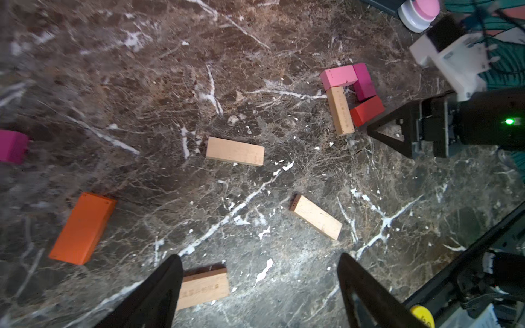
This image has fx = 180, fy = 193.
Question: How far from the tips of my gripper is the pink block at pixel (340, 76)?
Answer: 31.3 cm

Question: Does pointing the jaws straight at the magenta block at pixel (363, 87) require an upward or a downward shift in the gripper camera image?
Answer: up

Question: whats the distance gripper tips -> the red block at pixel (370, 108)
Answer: 32.3 cm

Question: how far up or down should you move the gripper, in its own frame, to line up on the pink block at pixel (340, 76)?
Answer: 6.4 cm up

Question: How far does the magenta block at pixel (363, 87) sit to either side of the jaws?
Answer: 18.6 cm right

